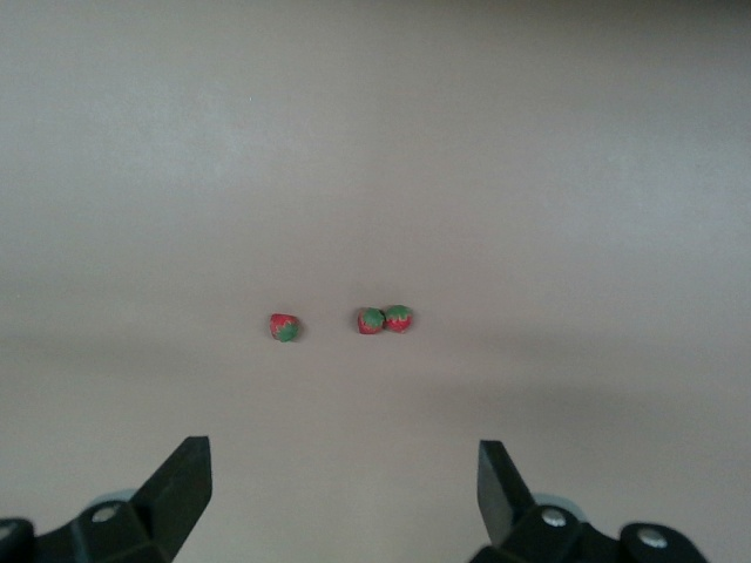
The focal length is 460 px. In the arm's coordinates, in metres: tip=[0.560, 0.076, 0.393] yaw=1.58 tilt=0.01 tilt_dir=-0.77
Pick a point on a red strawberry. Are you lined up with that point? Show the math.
Red strawberry: at (369, 317)
Where the gripper would land: (368, 292)
Offset right in the picture: about 0.001 m
Offset up in the picture: about -0.028 m
Picture right, in the arm's axes = (cos(yaw), sin(yaw)) = (cos(1.58), sin(1.58)) = (-0.009, 1.000)
Picture up, in the arm's axes = (-sin(yaw), cos(yaw)) = (-1.000, -0.009)
Move = offset right * picture right + offset up * picture up = 0.001 * (-0.009, 1.000) + (-0.028) * (-1.000, -0.009) = (0.028, 0.001) m
Goal = tip + move = (0.560, 0.076) + (0.028, 0.001) = (0.588, 0.077) m
Distance to move = sqrt(0.028^2 + 0.001^2) = 0.028 m
Lined up (within 0.02 m)? 0.028 >= 0.02, so no
